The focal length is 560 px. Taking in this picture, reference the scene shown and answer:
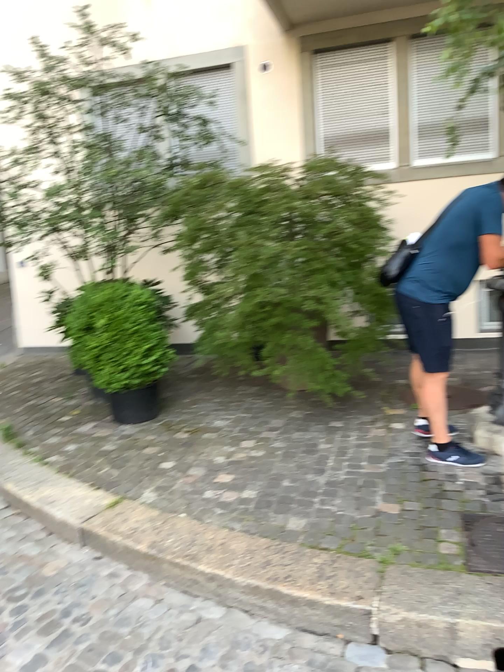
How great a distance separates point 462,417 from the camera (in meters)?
3.88

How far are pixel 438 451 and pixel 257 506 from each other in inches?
44.1

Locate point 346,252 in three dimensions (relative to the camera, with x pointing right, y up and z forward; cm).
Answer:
(69, 60, 411)

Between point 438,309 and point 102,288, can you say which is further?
point 102,288

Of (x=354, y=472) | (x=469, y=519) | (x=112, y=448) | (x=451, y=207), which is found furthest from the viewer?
(x=112, y=448)

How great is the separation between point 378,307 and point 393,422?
850 mm

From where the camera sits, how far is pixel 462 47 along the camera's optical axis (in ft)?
7.84

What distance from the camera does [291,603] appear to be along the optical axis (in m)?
2.27

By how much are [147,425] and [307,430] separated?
1.20 metres

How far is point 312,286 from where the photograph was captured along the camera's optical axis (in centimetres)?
398

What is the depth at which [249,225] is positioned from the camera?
158 inches

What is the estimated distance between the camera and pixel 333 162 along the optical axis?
4.28 metres

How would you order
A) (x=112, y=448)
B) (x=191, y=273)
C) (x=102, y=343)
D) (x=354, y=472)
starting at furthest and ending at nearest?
1. (x=191, y=273)
2. (x=102, y=343)
3. (x=112, y=448)
4. (x=354, y=472)

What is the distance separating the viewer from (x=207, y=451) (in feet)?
11.9

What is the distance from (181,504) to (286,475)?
2.05 ft

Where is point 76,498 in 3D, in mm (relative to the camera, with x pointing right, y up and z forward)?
(-978, -911, 3102)

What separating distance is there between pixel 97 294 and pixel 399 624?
9.74 feet

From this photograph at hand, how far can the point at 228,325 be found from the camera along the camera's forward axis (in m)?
4.29

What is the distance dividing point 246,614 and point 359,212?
114 inches

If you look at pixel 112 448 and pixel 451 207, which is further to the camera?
pixel 112 448

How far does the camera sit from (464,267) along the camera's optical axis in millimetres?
2902

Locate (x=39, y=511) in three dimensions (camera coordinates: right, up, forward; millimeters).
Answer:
(-1189, -990, 3121)

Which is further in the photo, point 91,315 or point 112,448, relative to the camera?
point 91,315
